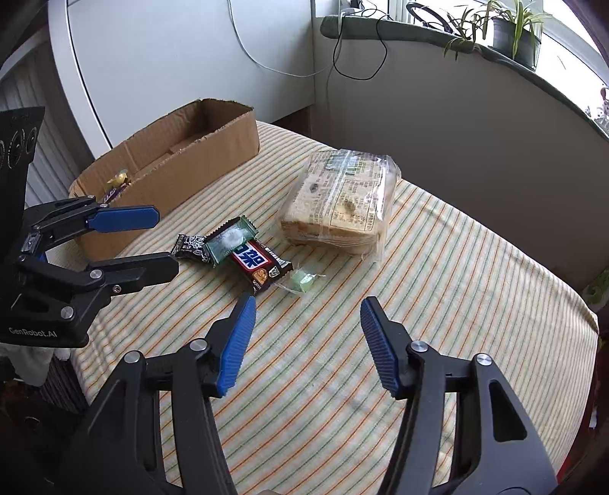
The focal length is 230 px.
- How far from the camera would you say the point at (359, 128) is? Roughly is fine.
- 0.65 meters
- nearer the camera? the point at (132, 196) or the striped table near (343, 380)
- the striped table near (343, 380)
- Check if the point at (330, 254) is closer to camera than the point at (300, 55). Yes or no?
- yes
